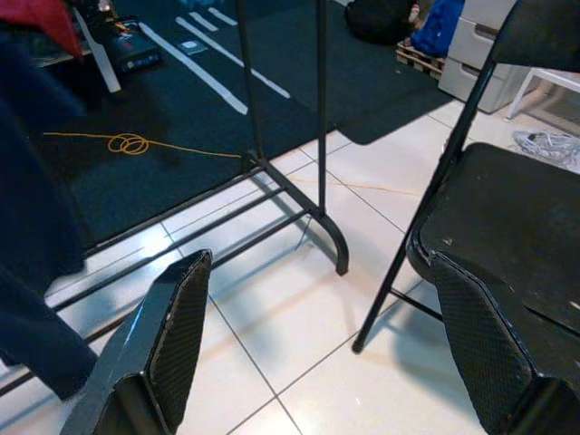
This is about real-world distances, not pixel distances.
Q1. Point column 426, row 64 and point column 466, row 363: distance? No need to be exact. Write numbers in words.
A1. one thousand six hundred ninety-five millimetres

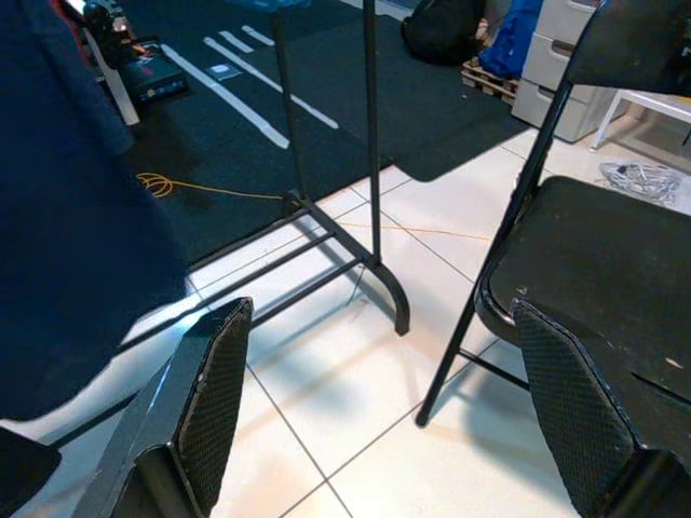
Q2. Point column 466, row 311 and point column 285, row 428: distance? No need to be exact. Write numbers in words.
A2. four hundred thirteen millimetres

